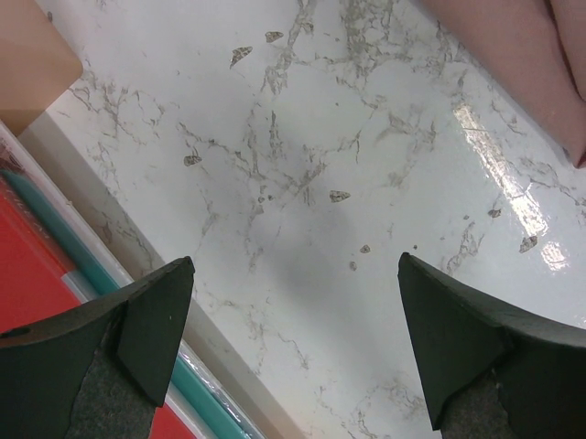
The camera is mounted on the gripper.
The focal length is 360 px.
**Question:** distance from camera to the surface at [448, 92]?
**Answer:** about 0.180 m

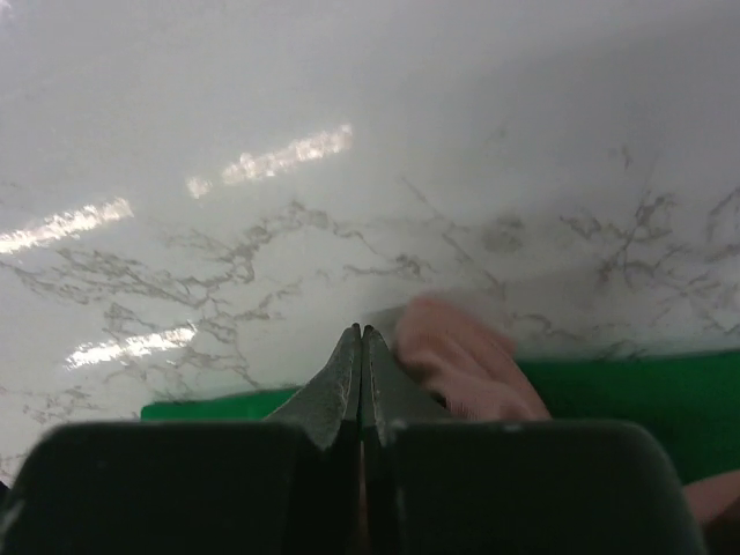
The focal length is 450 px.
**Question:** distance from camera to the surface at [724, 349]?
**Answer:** about 0.147 m

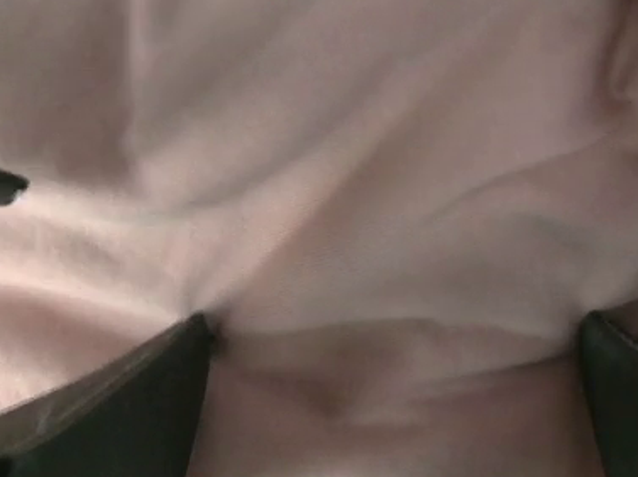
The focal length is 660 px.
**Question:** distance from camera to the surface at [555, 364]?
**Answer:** about 0.135 m

